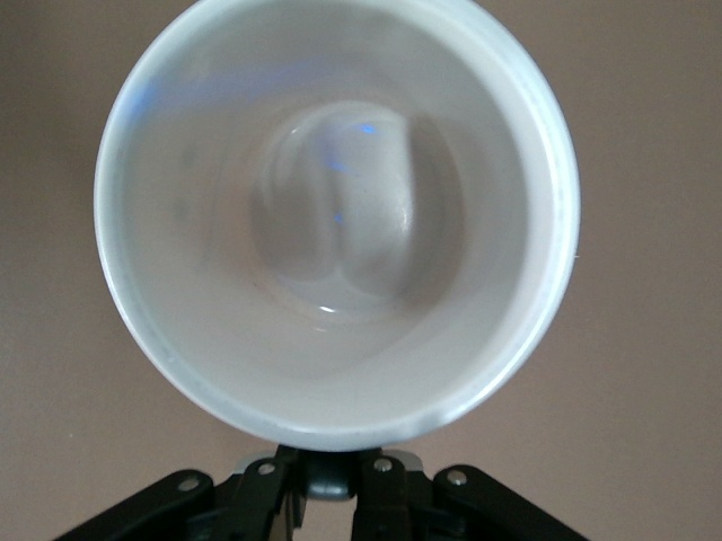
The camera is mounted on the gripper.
Which sits closer to the camera, pixel (574,455) or the mug at (340,219), in this frame? mug at (340,219)
Which sits closer to the camera, pixel (44,454) or pixel (133,233), in this frame? pixel (133,233)
Which sits closer to the camera, pixel (371,274) or pixel (45,416), in this frame? pixel (371,274)
depth of pixel (49,135)
Use cm. Just the number. 18.6
What's the camera depth reading for pixel (1,236) in cm? Just the number. 19.1
Estimate the distance that separates the mug at (340,219) and pixel (574,455). Use cm. Just the number. 17.8
